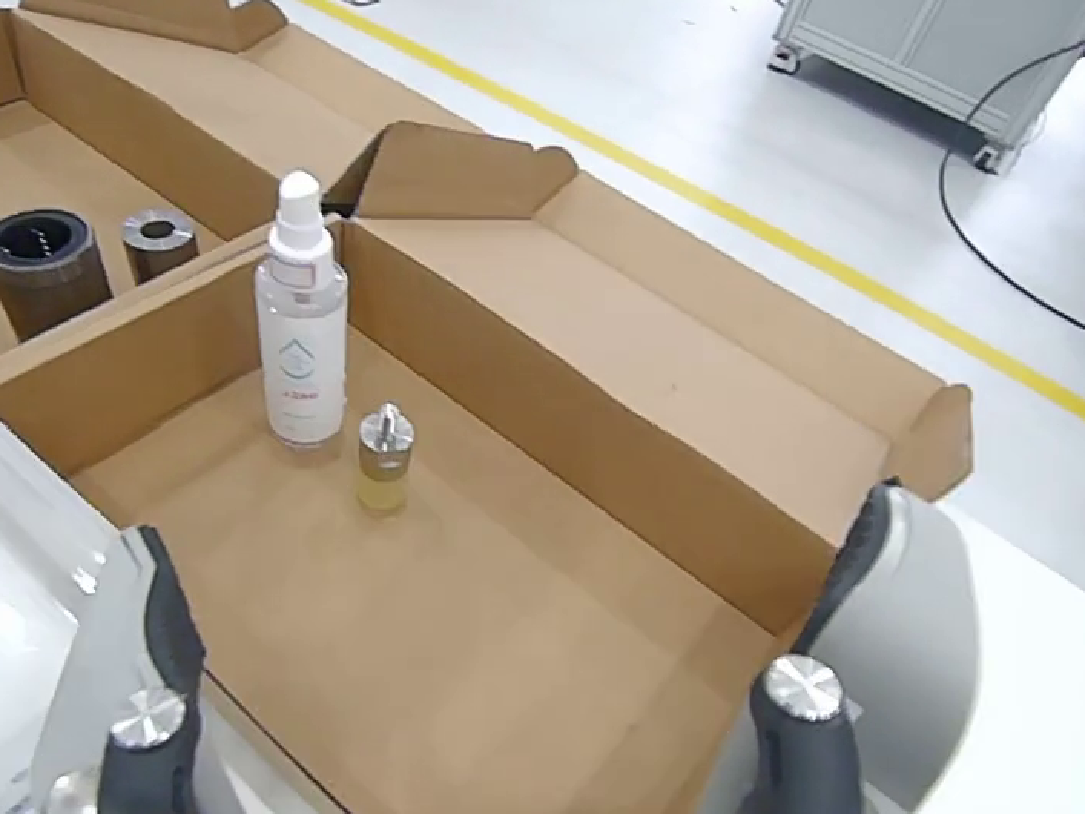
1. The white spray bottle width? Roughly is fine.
About 4 cm across.
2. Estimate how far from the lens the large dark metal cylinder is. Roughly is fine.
It's about 34 cm away.
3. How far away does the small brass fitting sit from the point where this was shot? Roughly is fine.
34 cm.
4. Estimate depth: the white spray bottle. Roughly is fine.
I'd say 33 cm.
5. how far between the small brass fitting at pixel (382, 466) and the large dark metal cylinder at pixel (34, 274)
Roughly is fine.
Just about 18 cm.
